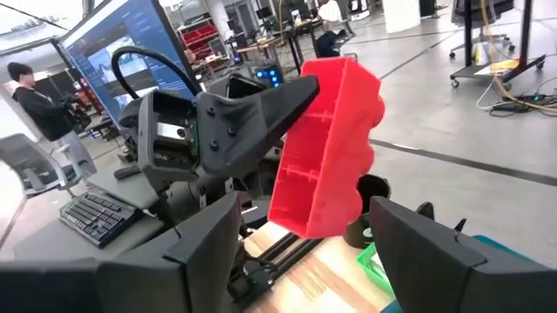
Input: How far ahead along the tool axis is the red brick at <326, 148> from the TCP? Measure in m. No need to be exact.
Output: 0.04 meters
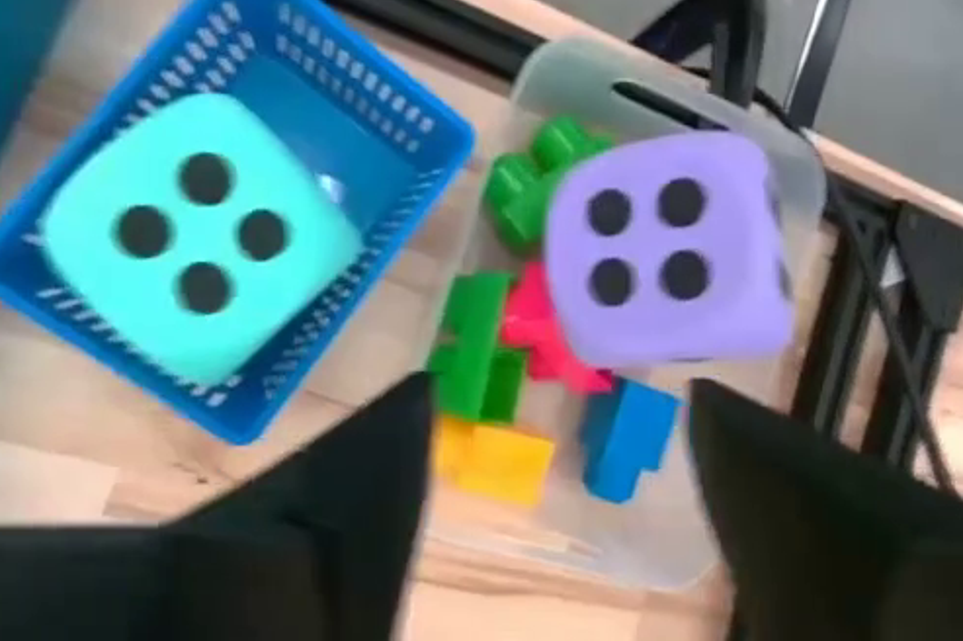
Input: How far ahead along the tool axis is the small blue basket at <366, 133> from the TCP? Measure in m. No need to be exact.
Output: 0.21 meters
